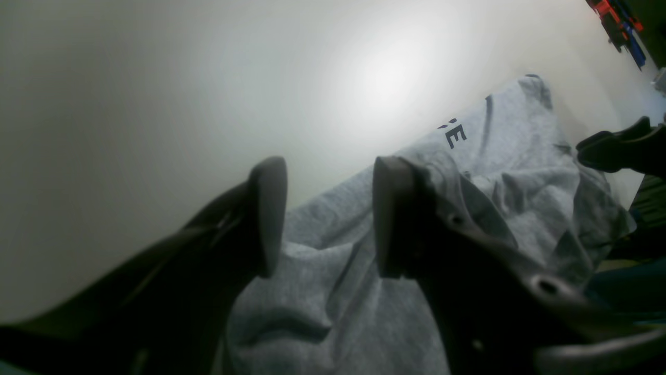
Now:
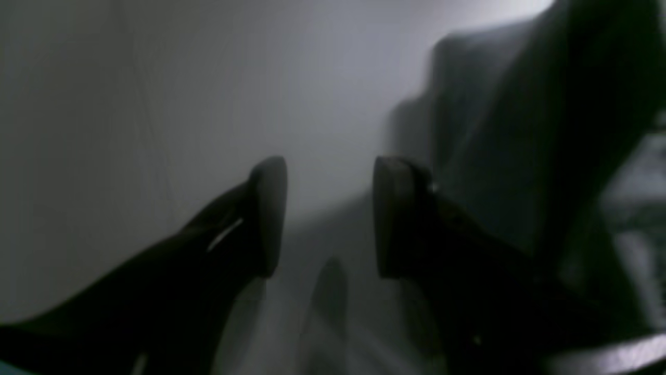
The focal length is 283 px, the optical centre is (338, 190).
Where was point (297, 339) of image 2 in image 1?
out of view
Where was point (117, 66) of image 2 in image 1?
out of view
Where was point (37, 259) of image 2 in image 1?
out of view
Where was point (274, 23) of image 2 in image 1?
[103, 220]
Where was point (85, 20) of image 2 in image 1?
out of view
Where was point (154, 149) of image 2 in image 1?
out of view
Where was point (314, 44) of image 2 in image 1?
[148, 229]
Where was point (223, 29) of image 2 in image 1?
[46, 239]
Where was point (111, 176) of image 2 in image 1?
out of view
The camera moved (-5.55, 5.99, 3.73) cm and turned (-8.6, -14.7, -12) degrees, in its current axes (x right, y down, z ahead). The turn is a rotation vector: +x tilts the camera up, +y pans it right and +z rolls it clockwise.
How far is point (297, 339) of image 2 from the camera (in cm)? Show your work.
Match in image 1: out of view, so can't triangulate
Estimated depth ≈ 14.4 cm
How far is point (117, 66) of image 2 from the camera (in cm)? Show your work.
Match in image 1: out of view, so can't triangulate
Estimated depth ≈ 14.5 cm
